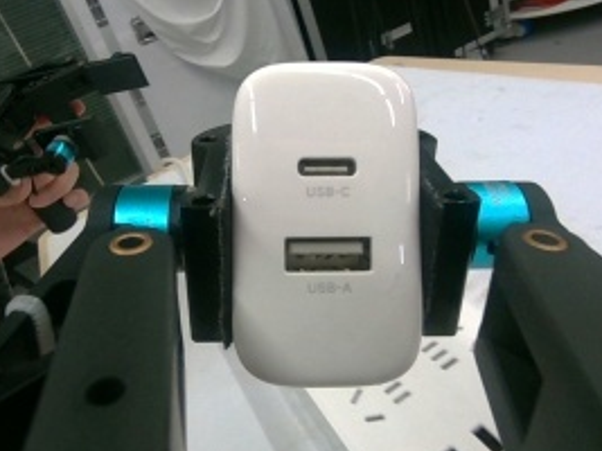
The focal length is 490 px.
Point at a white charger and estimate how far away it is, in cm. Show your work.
Pixel: (325, 158)
Edge pixels: (326, 64), (326, 384)
Apparent span = 384 - 64 = 320 px
Physical span ≈ 6.2 cm
Distance = focal length · physical span / apparent span = 490 · 6.2 / 320 = 9.5 cm
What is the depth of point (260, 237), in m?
0.094
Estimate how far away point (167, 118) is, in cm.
201.7
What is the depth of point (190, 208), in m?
0.086
